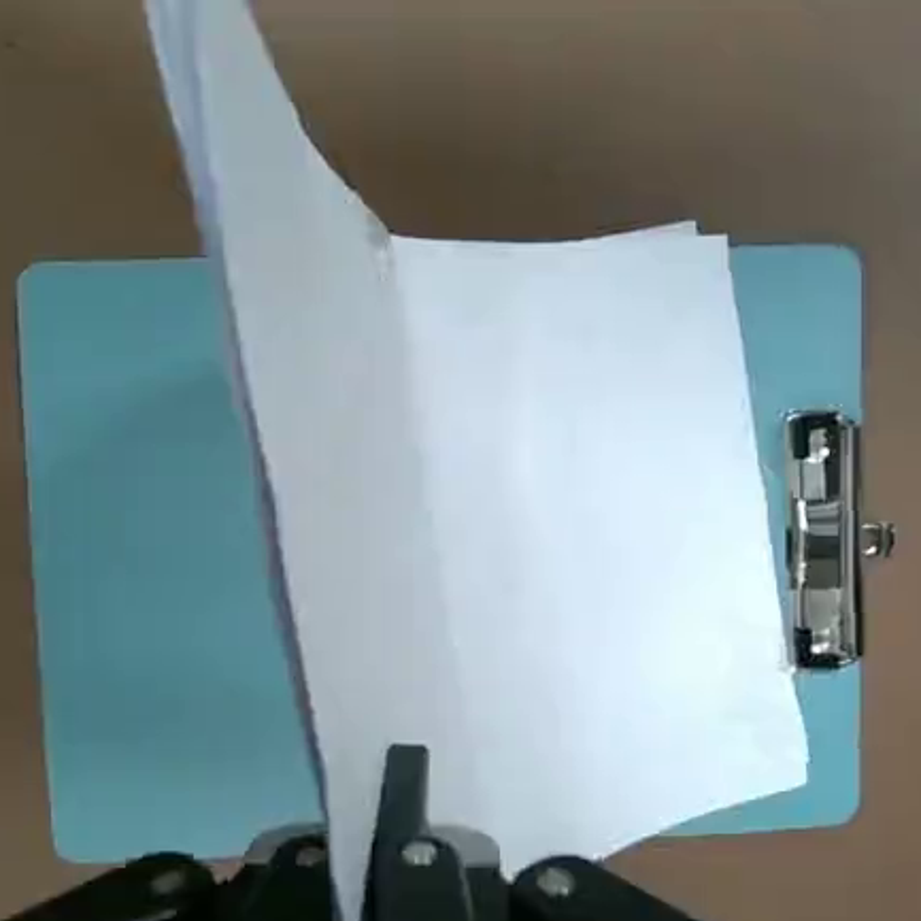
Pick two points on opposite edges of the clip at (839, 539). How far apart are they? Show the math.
Real size ≈ 9.5 cm
Edges: (839, 413), (839, 666)
Size in pixels = 666 − 413 = 253 px
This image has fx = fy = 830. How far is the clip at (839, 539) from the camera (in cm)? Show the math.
Distance = focal length × real size / size in pixels = 830 × 9.5 / 253 = 31.2 cm
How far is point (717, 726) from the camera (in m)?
0.31
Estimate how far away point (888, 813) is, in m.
0.32
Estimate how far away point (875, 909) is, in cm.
32.1
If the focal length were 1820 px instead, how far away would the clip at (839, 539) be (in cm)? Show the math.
Distance = focal length × real size / size in pixels = 1820 × 9.5 / 253 = 68.3 cm
